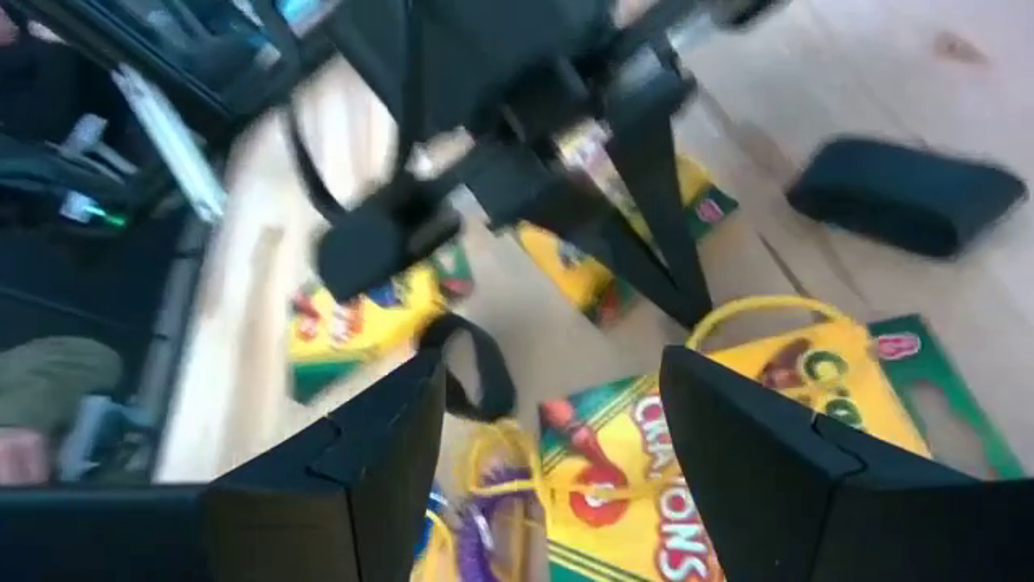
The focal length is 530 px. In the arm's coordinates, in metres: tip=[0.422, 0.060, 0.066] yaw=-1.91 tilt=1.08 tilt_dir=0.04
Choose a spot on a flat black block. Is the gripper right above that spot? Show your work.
Flat black block: pixel (913, 194)
Going straight down, the gripper lands at: (694, 469)
Error right in the image ≈ 0.079 m
Error up in the image ≈ 0.055 m
Image right, in the arm's axes = (cos(yaw), sin(yaw)) = (cos(-1.91), sin(-1.91)) = (-0.333, -0.943)
Image up, in the arm's axes = (-sin(yaw), cos(yaw)) = (0.943, -0.333)
Move = error right * image right + error up * image up = 0.079 * (-0.333, -0.943) + 0.055 * (0.943, -0.333) = (0.026, -0.093) m
Goal = tip + move = (0.422, 0.060) + (0.026, -0.093) = (0.448, -0.033) m
Distance to move = sqrt(0.026^2 + (-0.093)^2) = 0.097 m
Lined up (within 0.02 m)? 0.097 >= 0.02, so no
